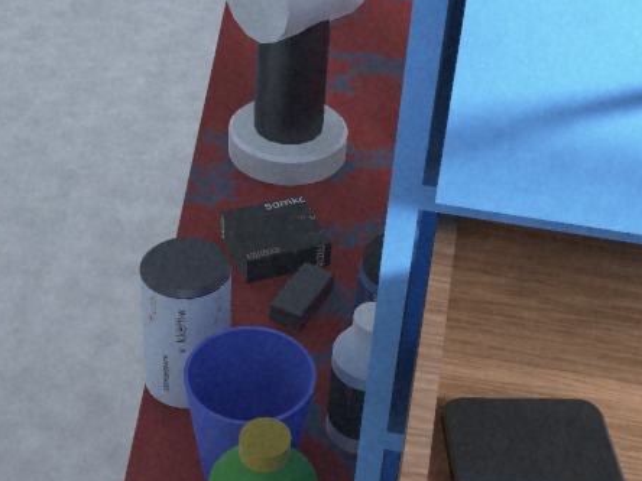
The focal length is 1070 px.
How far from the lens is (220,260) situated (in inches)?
30.65

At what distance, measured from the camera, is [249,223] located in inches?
37.97

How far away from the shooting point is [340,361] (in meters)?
0.765

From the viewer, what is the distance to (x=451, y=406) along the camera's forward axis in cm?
46.5

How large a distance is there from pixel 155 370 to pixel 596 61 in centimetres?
54.6

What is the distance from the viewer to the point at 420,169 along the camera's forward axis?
378 mm

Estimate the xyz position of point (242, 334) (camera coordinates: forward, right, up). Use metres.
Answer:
(0.758, -0.055, -0.066)

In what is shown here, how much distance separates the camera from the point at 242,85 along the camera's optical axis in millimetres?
1195

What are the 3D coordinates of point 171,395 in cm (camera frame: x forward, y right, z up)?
(81.6, -11.3, -11.6)

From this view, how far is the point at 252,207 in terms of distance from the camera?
983 millimetres

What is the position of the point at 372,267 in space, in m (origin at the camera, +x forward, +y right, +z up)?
(0.825, 0.039, -0.021)

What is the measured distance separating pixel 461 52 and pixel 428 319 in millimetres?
99

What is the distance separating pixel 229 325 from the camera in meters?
0.805

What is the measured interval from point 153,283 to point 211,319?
5.1 cm

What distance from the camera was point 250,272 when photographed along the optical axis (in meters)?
0.935
